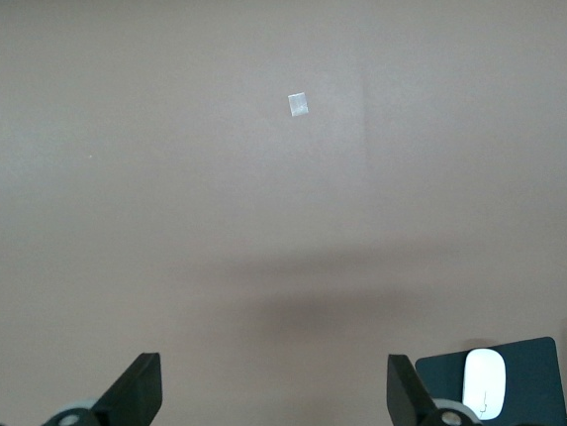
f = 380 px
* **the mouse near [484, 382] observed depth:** 54.4 centimetres.
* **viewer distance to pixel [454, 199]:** 54.0 centimetres.
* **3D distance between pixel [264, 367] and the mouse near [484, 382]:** 33.0 centimetres.
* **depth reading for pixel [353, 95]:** 54.2 centimetres.
